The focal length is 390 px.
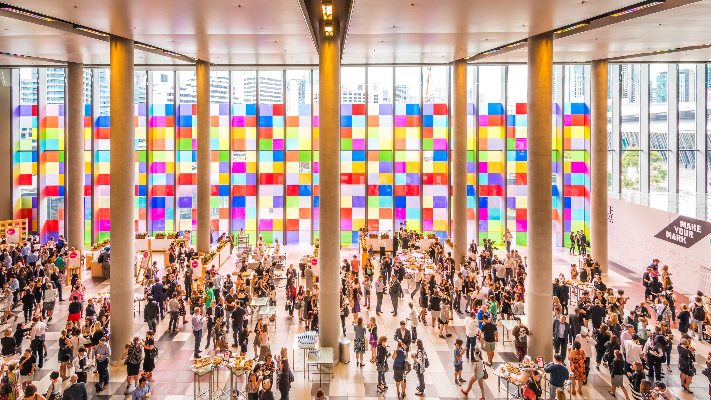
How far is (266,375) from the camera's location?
23.7 ft

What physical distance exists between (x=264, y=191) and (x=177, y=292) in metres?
10.6

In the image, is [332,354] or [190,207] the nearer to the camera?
[332,354]

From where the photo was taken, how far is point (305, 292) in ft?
38.3

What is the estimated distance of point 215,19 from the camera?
10.1 meters

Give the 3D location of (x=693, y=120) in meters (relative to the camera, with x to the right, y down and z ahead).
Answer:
(17.21, -4.04, 20.05)

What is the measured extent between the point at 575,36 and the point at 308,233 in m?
14.8

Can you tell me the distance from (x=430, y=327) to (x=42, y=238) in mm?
21365

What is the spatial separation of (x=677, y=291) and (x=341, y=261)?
12.5 meters

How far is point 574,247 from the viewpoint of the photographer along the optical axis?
20.0 metres

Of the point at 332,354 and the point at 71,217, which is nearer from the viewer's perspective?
the point at 332,354

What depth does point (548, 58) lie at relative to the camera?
34.3 ft

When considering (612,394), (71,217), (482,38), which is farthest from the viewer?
(71,217)

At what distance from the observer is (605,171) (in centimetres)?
1638

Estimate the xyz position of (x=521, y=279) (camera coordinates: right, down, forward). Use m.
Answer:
(5.38, 2.58, 12.78)

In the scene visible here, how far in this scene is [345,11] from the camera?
406 inches

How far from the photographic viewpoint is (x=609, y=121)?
814 inches

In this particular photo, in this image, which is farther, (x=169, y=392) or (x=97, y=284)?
(x=97, y=284)

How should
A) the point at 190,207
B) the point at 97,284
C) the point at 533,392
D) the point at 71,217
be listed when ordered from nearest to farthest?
1. the point at 533,392
2. the point at 97,284
3. the point at 71,217
4. the point at 190,207

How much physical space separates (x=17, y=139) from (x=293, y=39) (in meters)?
17.6

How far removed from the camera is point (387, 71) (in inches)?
815

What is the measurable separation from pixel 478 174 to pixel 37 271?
19545 mm

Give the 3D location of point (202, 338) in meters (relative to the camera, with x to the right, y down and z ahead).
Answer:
(-4.16, 3.77, 10.67)
